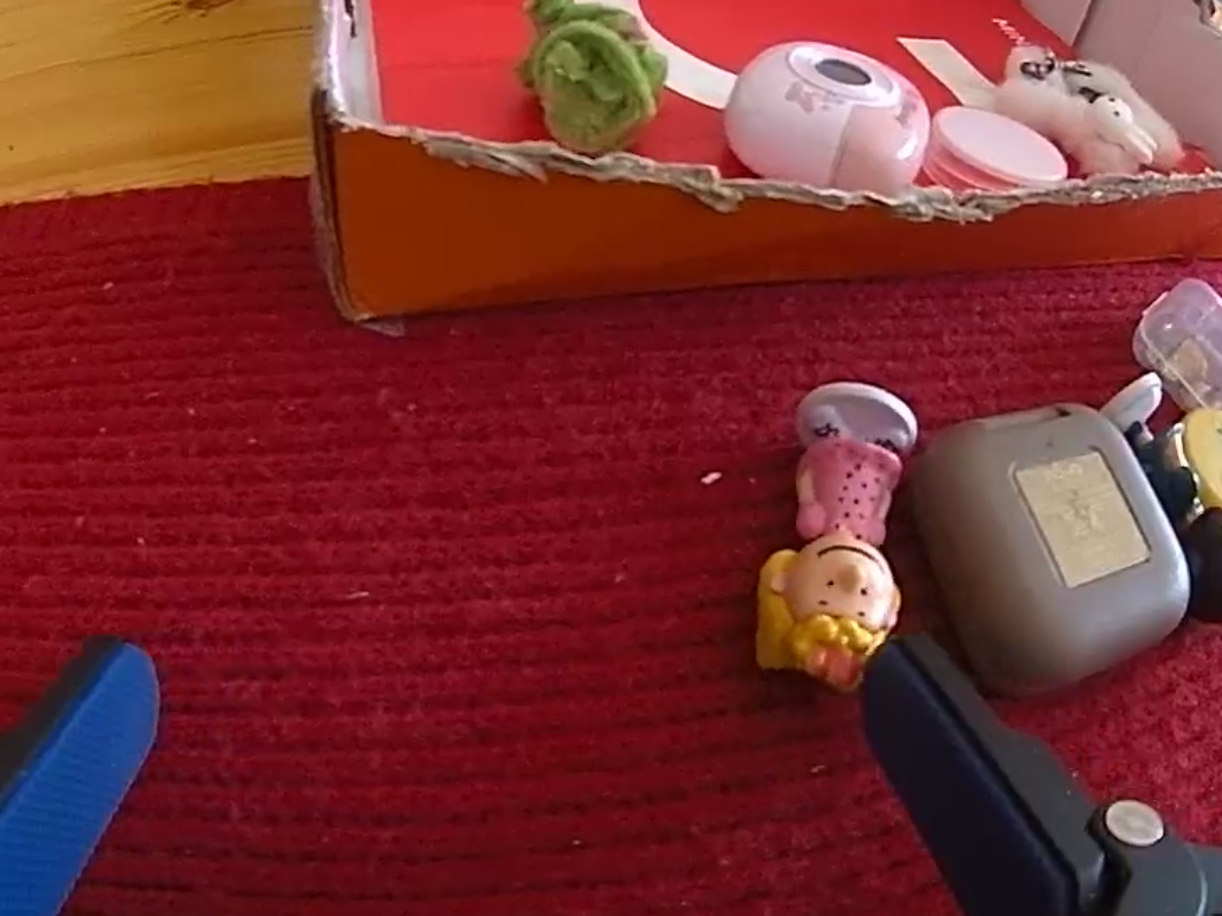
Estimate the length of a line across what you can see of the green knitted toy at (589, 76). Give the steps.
Real size: about 3.0 cm
Opposite edges: (528, 42), (655, 113)
Apparent size = sqrt((655 - 528)^2 + (113 - 42)^2) = 145 px
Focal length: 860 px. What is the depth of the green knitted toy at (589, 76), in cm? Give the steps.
Distance from the camera = focal length * real size / apparent size = 860 * 3.0 / 145 = 17.8 cm
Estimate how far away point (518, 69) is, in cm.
20.4
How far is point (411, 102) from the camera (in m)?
0.199
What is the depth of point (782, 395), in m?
0.153
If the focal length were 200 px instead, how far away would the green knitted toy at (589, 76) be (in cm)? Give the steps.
Distance from the camera = focal length * real size / apparent size = 200 * 3.0 / 145 = 4.1 cm
